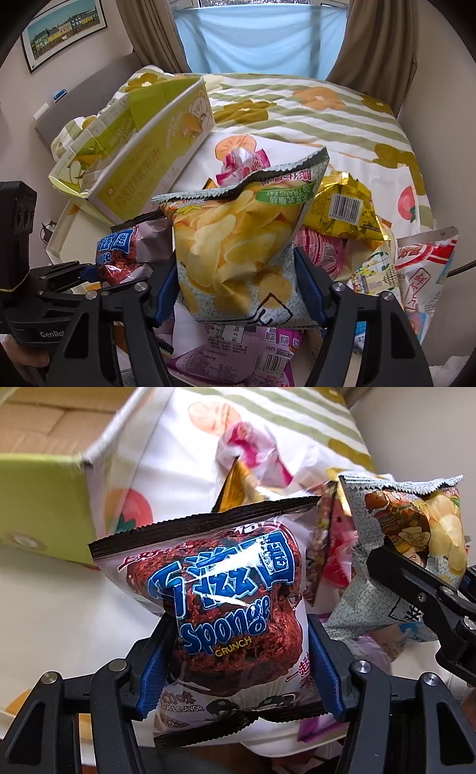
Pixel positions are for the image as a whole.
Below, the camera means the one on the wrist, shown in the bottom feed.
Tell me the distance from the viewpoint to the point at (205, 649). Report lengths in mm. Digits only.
87

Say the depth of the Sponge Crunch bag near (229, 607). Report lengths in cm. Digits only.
8.7

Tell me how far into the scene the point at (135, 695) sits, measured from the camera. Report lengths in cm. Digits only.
7.0

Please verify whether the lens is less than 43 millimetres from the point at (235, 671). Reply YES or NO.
NO

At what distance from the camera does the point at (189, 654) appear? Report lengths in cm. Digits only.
8.8

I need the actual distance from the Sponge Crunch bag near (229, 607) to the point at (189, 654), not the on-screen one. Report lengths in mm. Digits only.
23

